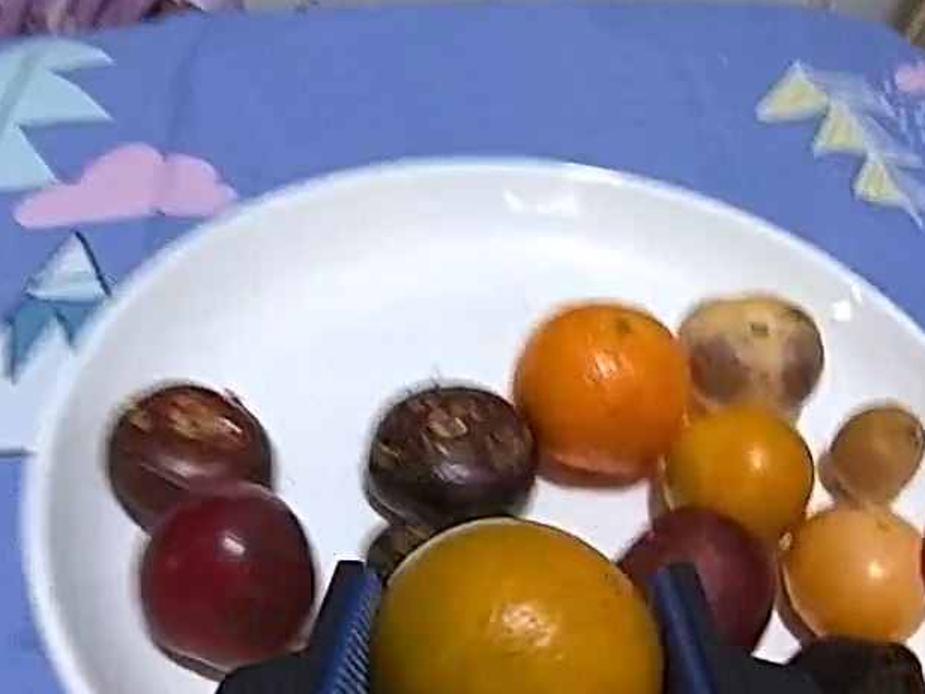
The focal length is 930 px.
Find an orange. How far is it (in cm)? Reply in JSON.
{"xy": [512, 676], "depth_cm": 9.6}
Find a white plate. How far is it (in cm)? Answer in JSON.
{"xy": [346, 290], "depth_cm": 28.4}
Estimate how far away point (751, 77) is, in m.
0.48
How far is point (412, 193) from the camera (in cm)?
29.9
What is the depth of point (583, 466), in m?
0.24
